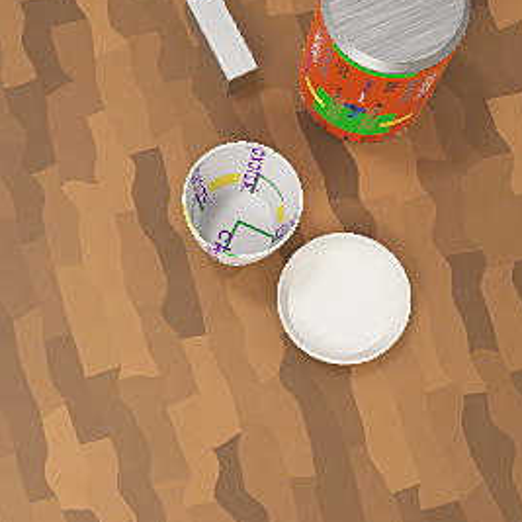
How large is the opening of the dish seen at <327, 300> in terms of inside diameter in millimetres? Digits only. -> 70
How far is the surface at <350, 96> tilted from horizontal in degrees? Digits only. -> 90
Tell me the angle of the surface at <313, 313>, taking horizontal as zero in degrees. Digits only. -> 0
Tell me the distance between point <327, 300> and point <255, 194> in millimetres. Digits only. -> 71
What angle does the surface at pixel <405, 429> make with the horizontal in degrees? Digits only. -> 0
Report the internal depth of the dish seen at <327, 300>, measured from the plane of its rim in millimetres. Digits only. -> 13
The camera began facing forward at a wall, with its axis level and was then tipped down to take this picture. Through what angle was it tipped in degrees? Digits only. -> 75
